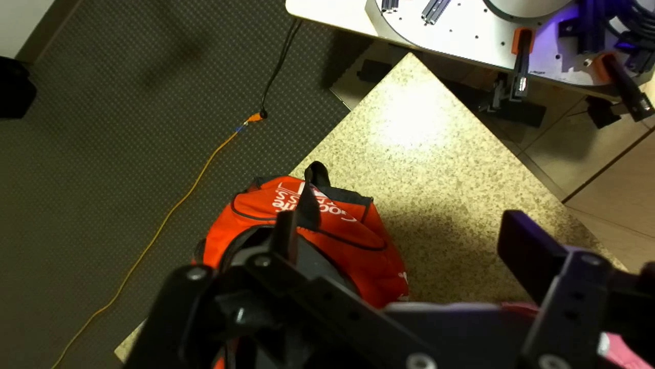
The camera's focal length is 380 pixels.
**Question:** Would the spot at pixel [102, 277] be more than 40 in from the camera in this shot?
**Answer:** yes

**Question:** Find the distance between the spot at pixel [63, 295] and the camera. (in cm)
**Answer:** ~191.9 cm

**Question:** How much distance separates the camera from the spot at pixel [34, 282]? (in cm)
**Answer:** ~194.1 cm

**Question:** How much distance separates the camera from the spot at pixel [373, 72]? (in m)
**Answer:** ~1.508 m

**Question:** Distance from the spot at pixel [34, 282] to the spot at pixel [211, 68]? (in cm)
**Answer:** ~145.6 cm

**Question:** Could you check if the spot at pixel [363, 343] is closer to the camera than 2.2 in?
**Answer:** no

